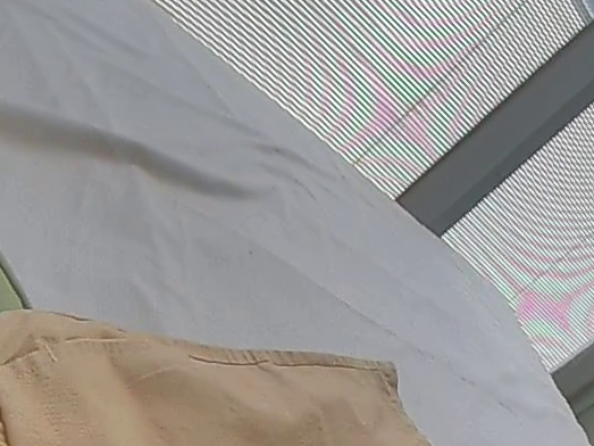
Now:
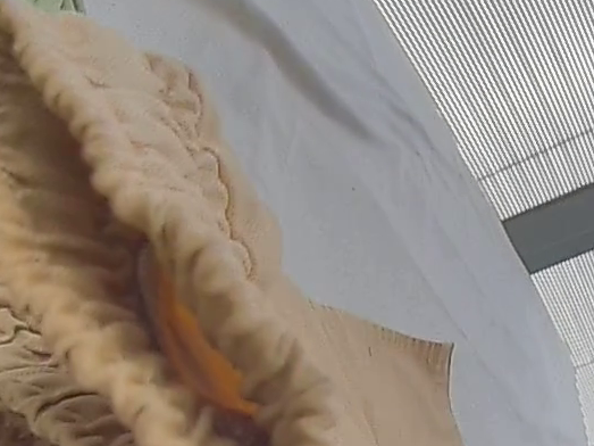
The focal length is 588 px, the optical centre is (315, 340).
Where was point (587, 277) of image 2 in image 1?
[503, 206]
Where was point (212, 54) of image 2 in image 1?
[94, 191]
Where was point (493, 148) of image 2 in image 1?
[373, 117]
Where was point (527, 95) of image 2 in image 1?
[386, 68]
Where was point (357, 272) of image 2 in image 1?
[282, 320]
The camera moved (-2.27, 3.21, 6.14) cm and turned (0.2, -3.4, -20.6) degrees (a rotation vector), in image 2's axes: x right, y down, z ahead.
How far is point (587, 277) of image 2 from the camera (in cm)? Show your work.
Same point in image 1: (503, 206)
Lens distortion: too large to triangulate
Depth: about 151.2 cm
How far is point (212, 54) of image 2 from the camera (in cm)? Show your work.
Same point in image 1: (94, 191)
Lens distortion: too large to triangulate
Depth: about 35.5 cm
